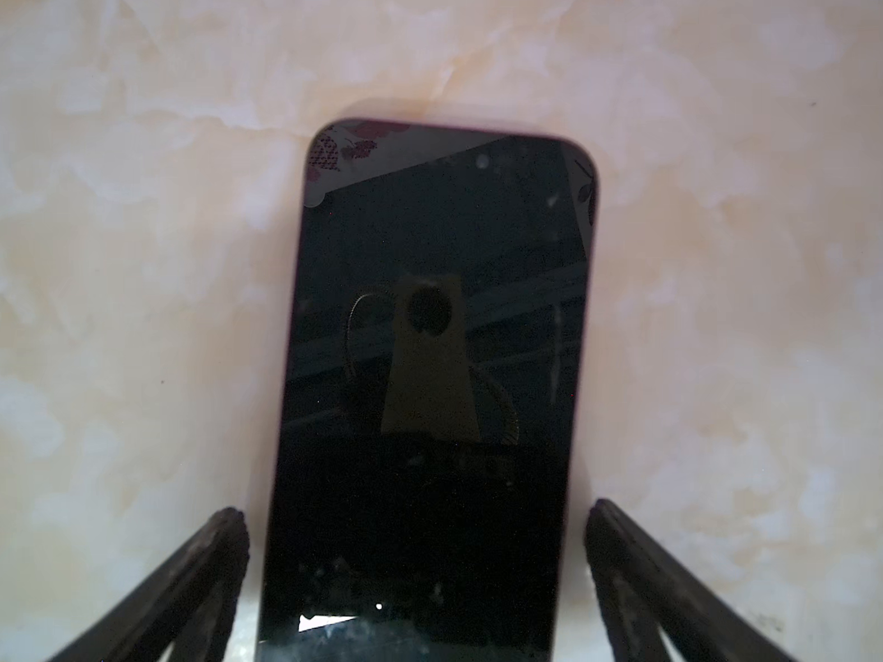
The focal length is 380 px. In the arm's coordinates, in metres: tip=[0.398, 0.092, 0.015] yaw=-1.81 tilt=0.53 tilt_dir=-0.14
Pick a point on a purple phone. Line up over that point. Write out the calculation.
Purple phone: pixel (433, 367)
Going straight down, the gripper lands at: (409, 523)
Error right in the picture ≈ 0.007 m
Error up in the picture ≈ 0.037 m
Picture right, in the arm's axes = (cos(yaw), sin(yaw)) = (cos(-1.81), sin(-1.81)) = (-0.237, -0.972)
Picture up, in the arm's axes = (-sin(yaw), cos(yaw)) = (0.972, -0.237)
Move = error right × picture right + error up × picture up = 0.007 × (-0.237, -0.972) + 0.037 × (0.972, -0.237) = (0.034, -0.016) m
Goal = tip + move = (0.398, 0.092) + (0.034, -0.016) = (0.432, 0.076) m
Distance to move = √(0.034² + (-0.016)²) = 0.038 m
Lined up before moving (within 0.02 m)? 0.038 ≥ 0.02, so no
